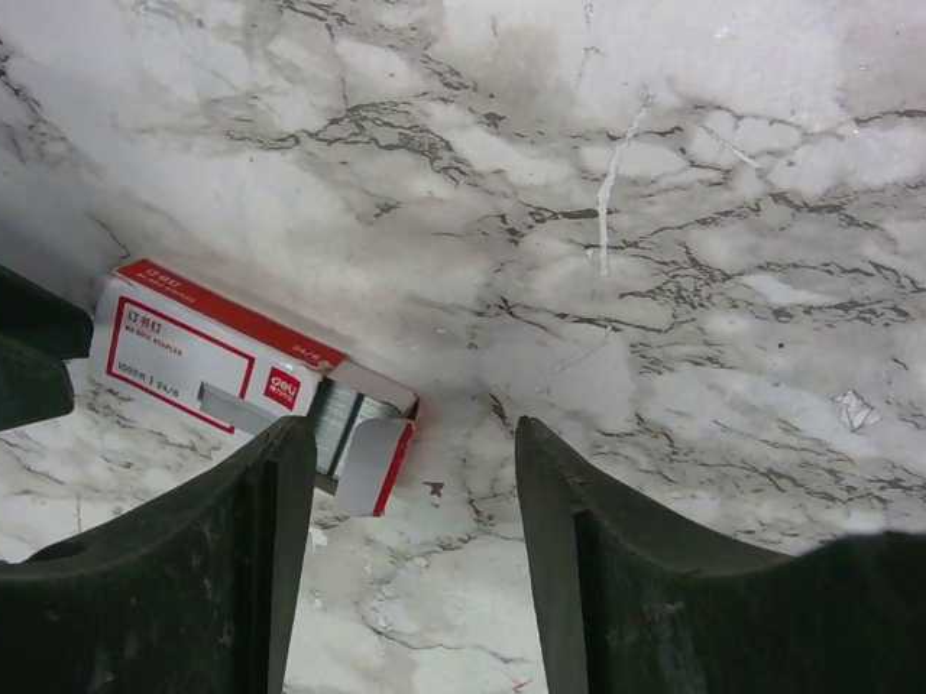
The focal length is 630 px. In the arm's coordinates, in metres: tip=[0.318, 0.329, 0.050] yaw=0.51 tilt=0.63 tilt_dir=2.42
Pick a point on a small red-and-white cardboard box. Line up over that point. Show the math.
Small red-and-white cardboard box: pixel (190, 353)
Spot straight below the gripper: (444, 384)
Offset right in the picture: about -0.070 m
Offset up in the picture: about 0.010 m
Picture right, in the arm's axes = (cos(yaw), sin(yaw)) = (cos(0.51), sin(0.51)) = (0.873, 0.488)
Picture up, in the arm's axes = (-sin(yaw), cos(yaw)) = (-0.488, 0.873)
Move = offset right * picture right + offset up * picture up = -0.070 * (0.873, 0.488) + 0.010 * (-0.488, 0.873) = (-0.066, -0.025) m
Target = tip + move = (0.318, 0.329) + (-0.066, -0.025) = (0.252, 0.304) m
Length of the move = sqrt((-0.066)^2 + (-0.025)^2) = 0.071 m
Lined up already (within 0.02 m)? 0.071 >= 0.02, so no
